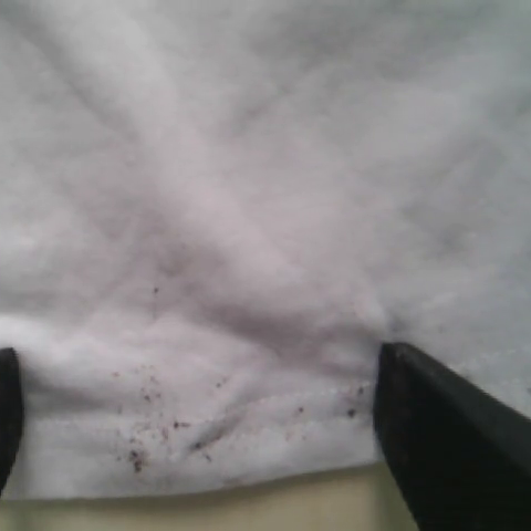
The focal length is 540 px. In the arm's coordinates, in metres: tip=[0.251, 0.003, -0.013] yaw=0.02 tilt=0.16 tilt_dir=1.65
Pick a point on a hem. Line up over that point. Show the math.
Hem: pixel (175, 444)
Where the gripper would land: (201, 385)
Offset right in the picture: about -0.006 m
Offset up in the picture: about -0.013 m
Picture right, in the arm's axes = (cos(yaw), sin(yaw)) = (cos(0.02), sin(0.02)) = (1.000, 0.020)
Picture up, in the arm's axes = (-sin(yaw), cos(yaw)) = (-0.020, 1.000)
Move = offset right * picture right + offset up * picture up = -0.006 * (1.000, 0.020) + (-0.013) * (-0.020, 1.000) = (-0.006, -0.013) m
Target = tip + move = (0.251, 0.003) + (-0.006, -0.013) = (0.245, -0.010) m
Length of the move = sqrt((-0.006)^2 + (-0.013)^2) = 0.014 m
Already lined up (within 0.02 m)? 0.014 < 0.02, so yes
